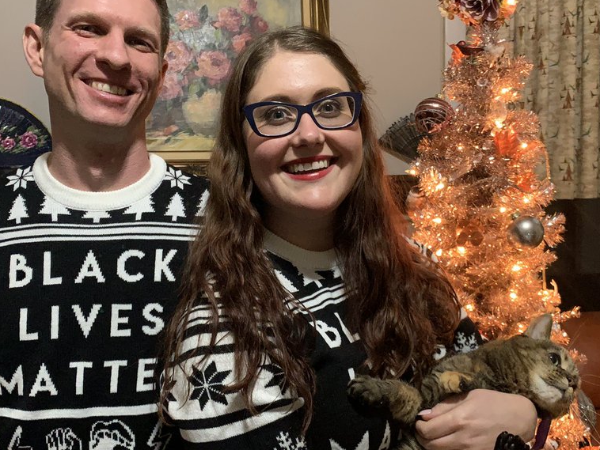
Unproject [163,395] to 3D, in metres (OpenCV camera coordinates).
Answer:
(-0.20, 0.25, 0.89)

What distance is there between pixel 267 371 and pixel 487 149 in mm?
1324

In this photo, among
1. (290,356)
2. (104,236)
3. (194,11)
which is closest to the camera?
(290,356)

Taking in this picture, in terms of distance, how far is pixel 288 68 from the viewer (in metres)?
0.98

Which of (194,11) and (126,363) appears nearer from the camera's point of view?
(126,363)

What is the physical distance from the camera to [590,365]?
96.7 inches

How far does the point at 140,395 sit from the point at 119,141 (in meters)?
0.44

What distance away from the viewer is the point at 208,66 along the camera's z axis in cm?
246

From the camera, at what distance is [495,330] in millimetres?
1940

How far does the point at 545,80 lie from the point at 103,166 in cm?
217

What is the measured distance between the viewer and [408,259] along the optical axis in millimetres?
1157

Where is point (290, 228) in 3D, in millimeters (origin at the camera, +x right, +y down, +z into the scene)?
(-17, 6, 1039)

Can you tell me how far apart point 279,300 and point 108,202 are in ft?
1.23

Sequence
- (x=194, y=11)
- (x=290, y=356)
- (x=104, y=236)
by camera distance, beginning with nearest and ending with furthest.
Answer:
(x=290, y=356)
(x=104, y=236)
(x=194, y=11)

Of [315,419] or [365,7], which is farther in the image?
[365,7]

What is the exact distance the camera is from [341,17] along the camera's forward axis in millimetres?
2582

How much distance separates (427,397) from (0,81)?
2.08 meters

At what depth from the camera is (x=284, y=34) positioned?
3.32ft

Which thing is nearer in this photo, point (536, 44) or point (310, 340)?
point (310, 340)

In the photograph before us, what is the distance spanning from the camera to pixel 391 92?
2.64 meters

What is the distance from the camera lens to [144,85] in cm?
110

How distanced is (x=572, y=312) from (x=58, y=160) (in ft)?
5.65

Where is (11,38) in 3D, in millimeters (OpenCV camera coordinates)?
(-1099, -711, 2353)
